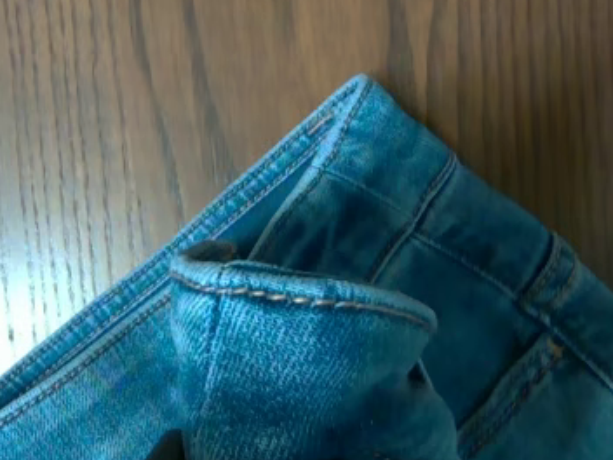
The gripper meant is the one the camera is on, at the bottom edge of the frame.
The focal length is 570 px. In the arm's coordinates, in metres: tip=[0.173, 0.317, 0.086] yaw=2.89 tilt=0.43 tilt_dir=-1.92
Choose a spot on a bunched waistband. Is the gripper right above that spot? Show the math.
Bunched waistband: at (303, 300)
Going straight down, the gripper lands at: (232, 457)
Offset right in the image: about 0.008 m
Offset up in the image: about 0.029 m
Image right, in the arm's axes = (cos(yaw), sin(yaw)) = (cos(2.89), sin(2.89)) = (-0.969, 0.249)
Image up, in the arm's axes = (-sin(yaw), cos(yaw)) = (-0.249, -0.969)
Move = offset right * image right + offset up * image up = 0.008 * (-0.969, 0.249) + 0.029 * (-0.249, -0.969) = (-0.015, -0.026) m
Goal = tip + move = (0.173, 0.317) + (-0.015, -0.026) = (0.158, 0.291) m
Distance to move = sqrt((-0.015)^2 + (-0.026)^2) = 0.030 m
Lined up (within 0.02 m)? 0.030 >= 0.02, so no
